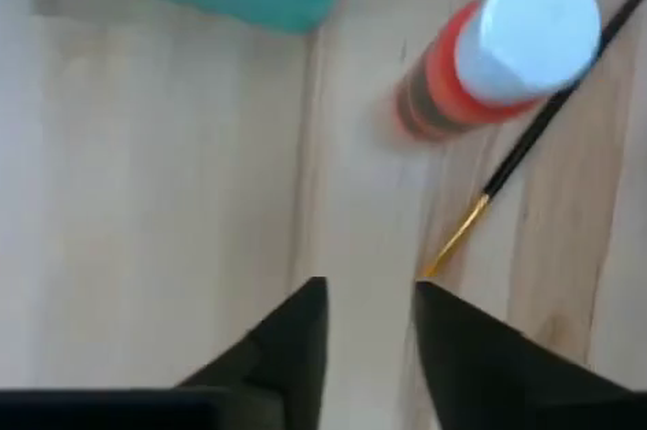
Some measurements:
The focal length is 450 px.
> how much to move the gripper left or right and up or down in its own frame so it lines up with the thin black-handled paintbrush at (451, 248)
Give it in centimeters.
You'd move 4.3 centimeters right and 2.4 centimeters down.
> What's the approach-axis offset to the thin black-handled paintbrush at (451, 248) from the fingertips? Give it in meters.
0.086 meters from the fingertips.
